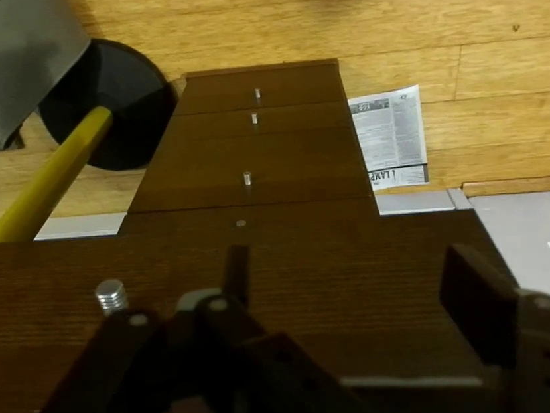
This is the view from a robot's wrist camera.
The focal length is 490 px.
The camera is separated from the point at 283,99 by 0.954 m.
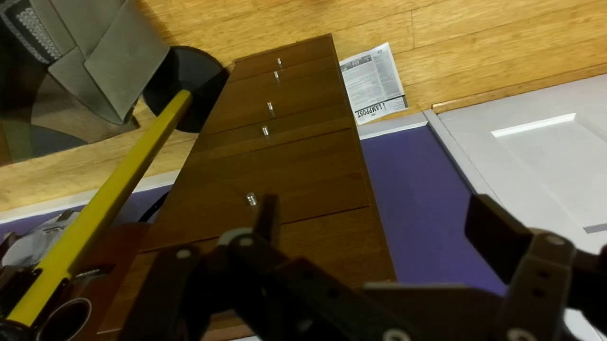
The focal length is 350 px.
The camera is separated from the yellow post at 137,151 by 0.929 m.
